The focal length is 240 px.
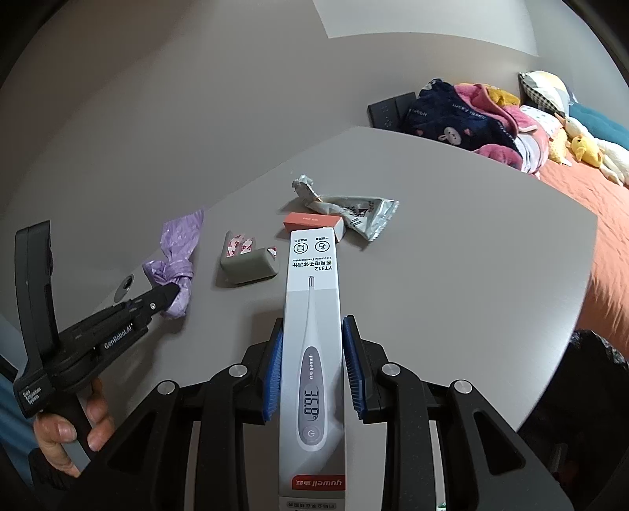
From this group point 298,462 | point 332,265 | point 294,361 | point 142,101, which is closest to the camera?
point 298,462

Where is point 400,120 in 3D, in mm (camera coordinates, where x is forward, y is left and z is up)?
(503, -214, 362)

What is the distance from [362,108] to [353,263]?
42.9cm

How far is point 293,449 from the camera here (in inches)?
2.87

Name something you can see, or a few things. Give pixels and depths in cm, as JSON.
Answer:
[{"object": "white thermometer box", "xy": [313, 315], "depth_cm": 11.0}]

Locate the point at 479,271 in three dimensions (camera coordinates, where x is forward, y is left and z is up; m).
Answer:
(0.166, -0.135, -0.006)

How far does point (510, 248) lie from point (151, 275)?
337 millimetres

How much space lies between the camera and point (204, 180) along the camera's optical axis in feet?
1.254

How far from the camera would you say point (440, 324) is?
153 mm

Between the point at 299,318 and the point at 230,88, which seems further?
the point at 230,88

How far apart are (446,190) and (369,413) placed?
0.262 meters

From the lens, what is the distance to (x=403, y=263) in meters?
0.199

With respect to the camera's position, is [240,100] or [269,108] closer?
[240,100]

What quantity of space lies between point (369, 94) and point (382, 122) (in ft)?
0.253

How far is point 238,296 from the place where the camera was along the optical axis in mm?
237

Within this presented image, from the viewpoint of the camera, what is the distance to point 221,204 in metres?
0.409

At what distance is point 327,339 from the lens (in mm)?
101

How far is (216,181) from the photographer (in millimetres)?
396
